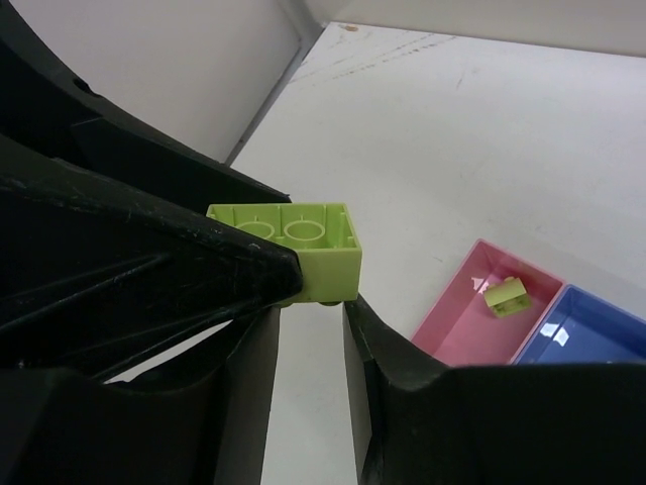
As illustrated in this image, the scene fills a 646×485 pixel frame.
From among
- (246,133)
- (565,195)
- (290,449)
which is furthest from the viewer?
(246,133)

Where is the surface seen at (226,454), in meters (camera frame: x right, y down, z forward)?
(-0.018, 0.038, 0.072)

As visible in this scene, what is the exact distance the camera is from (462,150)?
45.0 centimetres

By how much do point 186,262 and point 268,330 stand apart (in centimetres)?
3.7

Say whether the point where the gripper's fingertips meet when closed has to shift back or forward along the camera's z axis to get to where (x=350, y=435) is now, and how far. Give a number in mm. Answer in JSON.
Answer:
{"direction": "forward", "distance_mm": 245}

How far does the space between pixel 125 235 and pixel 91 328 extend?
0.096 feet

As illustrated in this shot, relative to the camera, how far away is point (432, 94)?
0.500m

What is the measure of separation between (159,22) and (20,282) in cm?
61.7

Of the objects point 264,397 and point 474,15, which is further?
point 474,15

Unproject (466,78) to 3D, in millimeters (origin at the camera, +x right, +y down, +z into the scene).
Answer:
(173, -204, 483)

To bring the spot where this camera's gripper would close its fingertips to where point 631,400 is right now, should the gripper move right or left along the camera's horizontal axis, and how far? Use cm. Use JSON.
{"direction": "right", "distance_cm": 3.0}

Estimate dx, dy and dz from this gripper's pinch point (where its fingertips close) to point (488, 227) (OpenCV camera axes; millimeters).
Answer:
(170, -37, 253)

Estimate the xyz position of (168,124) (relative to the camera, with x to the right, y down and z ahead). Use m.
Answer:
(-0.259, -0.199, 0.655)

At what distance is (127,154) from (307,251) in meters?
0.066

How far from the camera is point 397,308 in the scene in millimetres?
420

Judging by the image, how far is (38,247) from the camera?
8.8 cm

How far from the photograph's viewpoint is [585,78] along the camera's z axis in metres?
0.406

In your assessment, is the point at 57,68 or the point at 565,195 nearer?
the point at 57,68

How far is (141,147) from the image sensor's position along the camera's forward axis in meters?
0.124

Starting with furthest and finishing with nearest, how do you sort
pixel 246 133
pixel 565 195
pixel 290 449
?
1. pixel 246 133
2. pixel 290 449
3. pixel 565 195

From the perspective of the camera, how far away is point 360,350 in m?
0.087

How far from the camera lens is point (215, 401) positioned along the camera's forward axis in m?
0.066

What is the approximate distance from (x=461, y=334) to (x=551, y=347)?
0.074 metres

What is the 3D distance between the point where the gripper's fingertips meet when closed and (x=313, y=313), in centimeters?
32.7

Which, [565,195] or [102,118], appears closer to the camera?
[102,118]

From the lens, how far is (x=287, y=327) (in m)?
0.482

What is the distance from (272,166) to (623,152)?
43.2 centimetres
